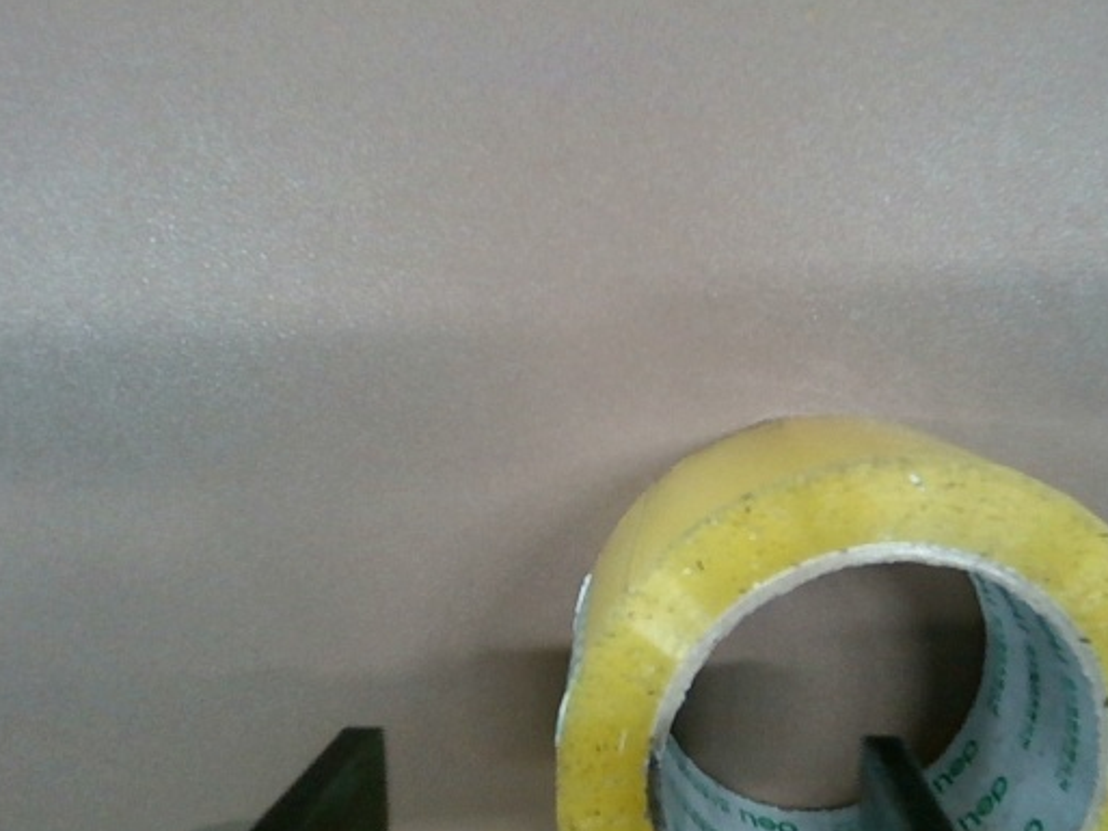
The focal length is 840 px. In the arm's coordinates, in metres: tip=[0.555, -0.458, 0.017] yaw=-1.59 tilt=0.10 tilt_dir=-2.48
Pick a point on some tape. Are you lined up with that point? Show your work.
Tape: at (627, 696)
Where the gripper would land: (623, 783)
Gap right in the picture ≈ 0.001 m
Gap up in the picture ≈ 0.034 m
Picture right, in the arm's axes = (cos(yaw), sin(yaw)) = (cos(-1.59), sin(-1.59)) = (-0.019, -1.000)
Picture up, in the arm's axes = (-sin(yaw), cos(yaw)) = (1.000, -0.019)
Move = gap right × picture right + gap up × picture up = 0.001 × (-0.019, -1.000) + 0.034 × (1.000, -0.019) = (0.034, -0.002) m
Target = tip + move = (0.555, -0.458) + (0.034, -0.002) = (0.589, -0.460) m
Length of the move = √(0.034² + (-0.002)²) = 0.034 m
Lined up (within 0.02 m)? 0.034 ≥ 0.02, so no
